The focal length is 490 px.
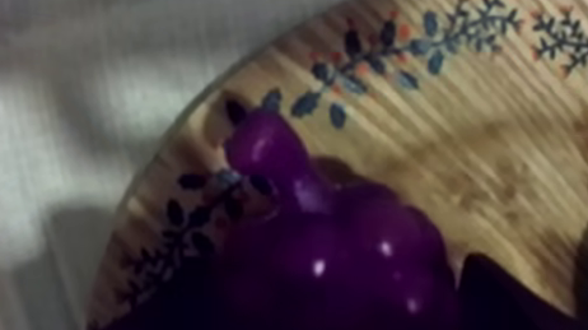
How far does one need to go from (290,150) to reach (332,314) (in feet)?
0.123

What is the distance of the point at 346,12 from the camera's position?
14.3 cm

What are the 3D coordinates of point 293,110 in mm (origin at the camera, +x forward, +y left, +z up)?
(146, 0, 16)

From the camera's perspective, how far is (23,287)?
152 millimetres

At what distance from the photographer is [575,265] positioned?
17.0 cm

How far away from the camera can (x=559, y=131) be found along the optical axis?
0.523 ft

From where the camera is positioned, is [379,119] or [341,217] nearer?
[341,217]

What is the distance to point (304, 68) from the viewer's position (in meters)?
0.144

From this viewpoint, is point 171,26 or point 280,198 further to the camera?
point 171,26

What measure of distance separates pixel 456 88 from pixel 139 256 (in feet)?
0.373

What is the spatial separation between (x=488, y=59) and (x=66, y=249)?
0.154 metres

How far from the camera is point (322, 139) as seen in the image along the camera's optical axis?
0.149m

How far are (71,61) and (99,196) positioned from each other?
4.5cm

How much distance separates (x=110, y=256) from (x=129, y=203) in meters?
0.018

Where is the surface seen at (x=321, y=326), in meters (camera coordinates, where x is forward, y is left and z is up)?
(0.106, -0.006, -0.036)

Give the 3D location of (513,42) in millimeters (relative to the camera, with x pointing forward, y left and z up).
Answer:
(150, -73, 41)

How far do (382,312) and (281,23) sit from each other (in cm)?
9.4

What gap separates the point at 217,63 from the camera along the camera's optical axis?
0.497ft

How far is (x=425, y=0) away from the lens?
0.144 metres

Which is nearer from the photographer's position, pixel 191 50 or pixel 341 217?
pixel 341 217

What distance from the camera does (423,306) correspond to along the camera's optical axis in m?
0.107
